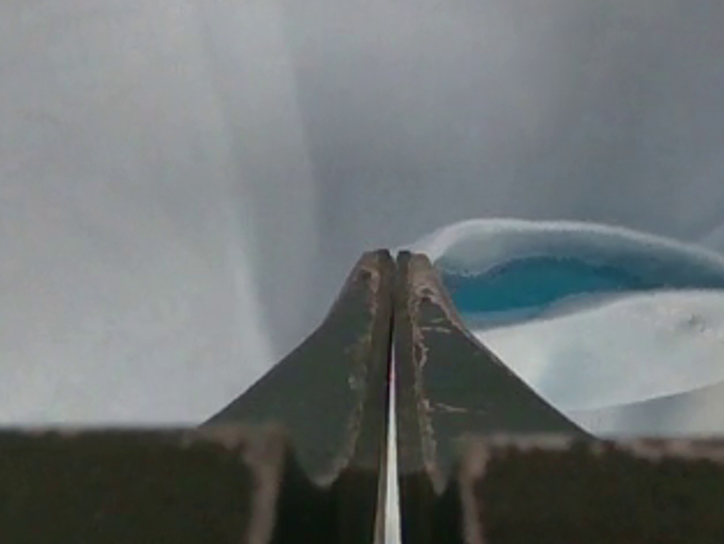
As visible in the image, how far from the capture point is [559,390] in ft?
0.686

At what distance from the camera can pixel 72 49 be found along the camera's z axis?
0.653 feet

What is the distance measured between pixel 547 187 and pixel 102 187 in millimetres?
105

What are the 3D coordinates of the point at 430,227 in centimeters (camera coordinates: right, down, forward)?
(1.6, -1.1, 21.6)

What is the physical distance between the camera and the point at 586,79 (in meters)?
0.217

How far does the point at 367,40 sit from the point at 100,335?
0.300 feet

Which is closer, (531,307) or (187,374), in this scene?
(531,307)

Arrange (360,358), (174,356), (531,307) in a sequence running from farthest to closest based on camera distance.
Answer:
(174,356), (531,307), (360,358)

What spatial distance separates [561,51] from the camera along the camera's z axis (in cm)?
21.5

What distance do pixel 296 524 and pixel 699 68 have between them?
207 mm

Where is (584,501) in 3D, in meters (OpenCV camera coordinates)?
(0.008, 0.008, 0.034)

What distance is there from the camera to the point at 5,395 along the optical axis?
20.9 centimetres

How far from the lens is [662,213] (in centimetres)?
22.5

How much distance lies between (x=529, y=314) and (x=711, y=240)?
0.185ft

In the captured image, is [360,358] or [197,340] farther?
[197,340]

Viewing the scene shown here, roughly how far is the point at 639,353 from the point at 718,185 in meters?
0.055

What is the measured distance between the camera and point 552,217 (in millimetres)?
221

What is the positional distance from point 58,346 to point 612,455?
0.190 metres

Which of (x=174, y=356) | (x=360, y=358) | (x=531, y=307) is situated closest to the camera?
(x=360, y=358)

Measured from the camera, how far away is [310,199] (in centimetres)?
21.1

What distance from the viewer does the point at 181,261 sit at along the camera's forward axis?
8.23 inches

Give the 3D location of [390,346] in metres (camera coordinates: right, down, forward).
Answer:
(0.003, 0.009, 0.107)
